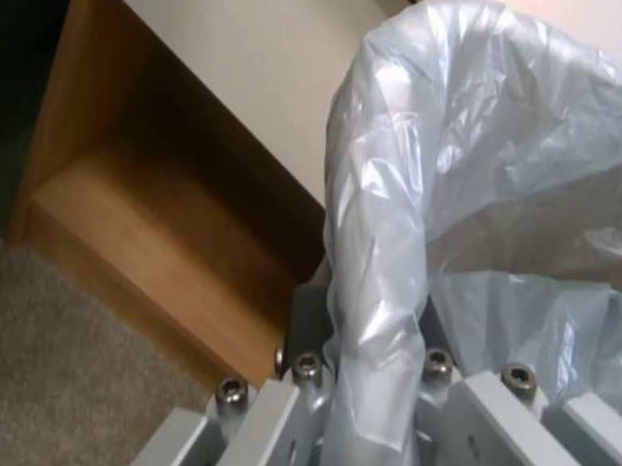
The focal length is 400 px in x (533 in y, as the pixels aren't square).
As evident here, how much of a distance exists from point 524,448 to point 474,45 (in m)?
0.12

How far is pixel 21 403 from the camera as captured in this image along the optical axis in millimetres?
395

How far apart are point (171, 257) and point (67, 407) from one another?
0.17 meters

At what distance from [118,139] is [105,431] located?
11.38 inches

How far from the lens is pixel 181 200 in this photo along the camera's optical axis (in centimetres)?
57.5

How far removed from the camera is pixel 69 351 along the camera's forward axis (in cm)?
44.5

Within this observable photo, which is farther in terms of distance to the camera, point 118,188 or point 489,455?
point 118,188

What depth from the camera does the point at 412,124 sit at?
0.411 ft

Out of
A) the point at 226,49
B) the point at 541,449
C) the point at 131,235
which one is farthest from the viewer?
the point at 131,235

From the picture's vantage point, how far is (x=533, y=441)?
0.07 metres

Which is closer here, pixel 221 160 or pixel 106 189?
pixel 106 189

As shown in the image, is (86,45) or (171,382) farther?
(171,382)

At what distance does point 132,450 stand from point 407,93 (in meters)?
0.44

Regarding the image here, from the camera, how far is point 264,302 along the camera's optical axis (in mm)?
587

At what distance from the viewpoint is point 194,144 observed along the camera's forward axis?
65.4cm

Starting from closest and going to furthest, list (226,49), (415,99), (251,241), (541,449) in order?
(541,449), (415,99), (226,49), (251,241)

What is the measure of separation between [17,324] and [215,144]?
0.36m

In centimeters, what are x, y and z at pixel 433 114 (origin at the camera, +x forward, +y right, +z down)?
(13.4, 4.2, -3.0)

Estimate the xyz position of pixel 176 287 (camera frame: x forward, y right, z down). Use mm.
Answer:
(501, -168, 52)

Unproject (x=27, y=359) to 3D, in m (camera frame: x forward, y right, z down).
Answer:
(0.416, -0.297, 0.099)

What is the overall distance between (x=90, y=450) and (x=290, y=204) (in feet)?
1.38

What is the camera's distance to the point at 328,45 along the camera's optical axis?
0.31 m

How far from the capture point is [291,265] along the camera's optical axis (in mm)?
668
